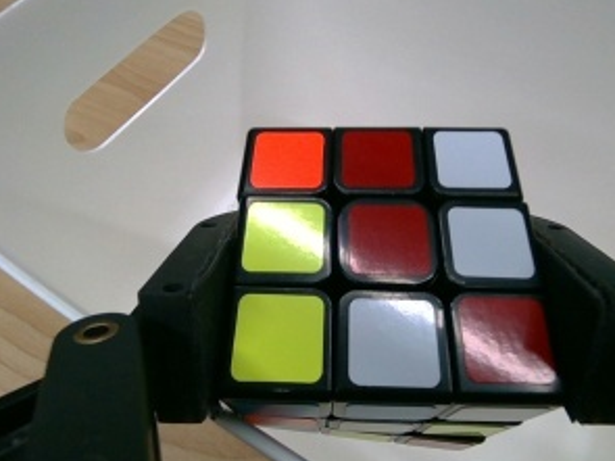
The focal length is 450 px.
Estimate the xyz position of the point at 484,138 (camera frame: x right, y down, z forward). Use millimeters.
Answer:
(40, -21, 101)

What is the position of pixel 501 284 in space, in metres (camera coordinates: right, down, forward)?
(0.036, 0.010, 0.082)

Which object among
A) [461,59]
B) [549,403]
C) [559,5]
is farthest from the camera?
[461,59]

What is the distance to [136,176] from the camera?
21.7 centimetres

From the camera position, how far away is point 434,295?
0.085 meters

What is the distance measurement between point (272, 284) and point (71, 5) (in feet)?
0.445

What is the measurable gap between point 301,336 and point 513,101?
6.75 inches

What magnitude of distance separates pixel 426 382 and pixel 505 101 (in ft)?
0.555

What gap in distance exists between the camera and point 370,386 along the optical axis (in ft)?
0.247

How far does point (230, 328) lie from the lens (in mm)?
83

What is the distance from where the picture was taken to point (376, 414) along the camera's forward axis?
3.23 inches

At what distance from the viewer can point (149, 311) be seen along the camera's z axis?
7.1cm

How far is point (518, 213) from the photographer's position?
90mm

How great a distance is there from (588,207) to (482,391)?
0.180m

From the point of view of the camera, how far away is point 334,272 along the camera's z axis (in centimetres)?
8.7

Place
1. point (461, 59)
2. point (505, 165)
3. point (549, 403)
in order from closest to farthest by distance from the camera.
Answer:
point (549, 403), point (505, 165), point (461, 59)

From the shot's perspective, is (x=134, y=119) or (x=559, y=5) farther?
(x=134, y=119)

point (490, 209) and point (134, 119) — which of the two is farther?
point (134, 119)

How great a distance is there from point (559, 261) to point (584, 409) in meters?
0.025

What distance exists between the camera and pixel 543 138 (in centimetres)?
20.3

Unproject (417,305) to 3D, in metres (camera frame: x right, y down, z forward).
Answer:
(0.020, 0.014, 0.082)

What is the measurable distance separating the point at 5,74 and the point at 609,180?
9.47 inches

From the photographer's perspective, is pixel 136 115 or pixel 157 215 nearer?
pixel 136 115
